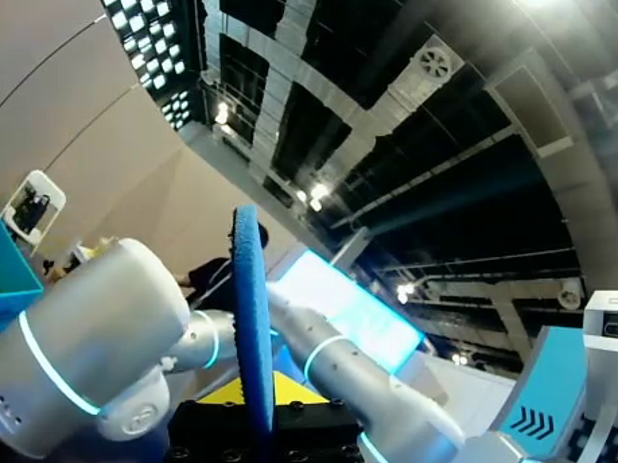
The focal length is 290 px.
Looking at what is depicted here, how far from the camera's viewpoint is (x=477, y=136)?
13.343 ft

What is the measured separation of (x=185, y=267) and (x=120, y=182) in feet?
3.30

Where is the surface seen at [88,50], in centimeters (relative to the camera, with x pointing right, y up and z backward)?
(-148.0, 139.3, -126.8)

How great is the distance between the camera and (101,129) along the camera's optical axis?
5.804 feet

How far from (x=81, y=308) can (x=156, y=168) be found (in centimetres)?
263.6

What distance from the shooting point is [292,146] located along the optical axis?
289.95 inches

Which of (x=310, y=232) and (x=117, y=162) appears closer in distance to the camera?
(x=117, y=162)

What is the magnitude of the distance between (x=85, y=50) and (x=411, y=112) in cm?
473.6

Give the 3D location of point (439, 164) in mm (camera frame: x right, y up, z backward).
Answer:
(2537, 1319, -5004)

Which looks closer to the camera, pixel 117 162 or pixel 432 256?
pixel 117 162

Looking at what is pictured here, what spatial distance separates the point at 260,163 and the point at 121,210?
697.8cm

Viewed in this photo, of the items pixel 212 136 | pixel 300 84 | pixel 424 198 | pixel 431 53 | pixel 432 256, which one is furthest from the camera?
pixel 212 136

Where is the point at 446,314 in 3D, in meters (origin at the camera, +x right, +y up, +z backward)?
(4.289, -2.374, -7.766)

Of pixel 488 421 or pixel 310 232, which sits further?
pixel 310 232

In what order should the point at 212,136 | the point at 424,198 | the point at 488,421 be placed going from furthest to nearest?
1. the point at 212,136
2. the point at 424,198
3. the point at 488,421

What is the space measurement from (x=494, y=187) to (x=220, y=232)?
4.70 metres

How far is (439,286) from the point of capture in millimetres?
7311

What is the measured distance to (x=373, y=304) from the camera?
5.745ft

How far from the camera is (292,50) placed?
4754mm

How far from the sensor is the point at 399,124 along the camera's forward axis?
4911 millimetres

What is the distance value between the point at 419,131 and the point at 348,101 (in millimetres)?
1464

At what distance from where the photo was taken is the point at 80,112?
1539 millimetres

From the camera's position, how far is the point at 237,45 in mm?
5369
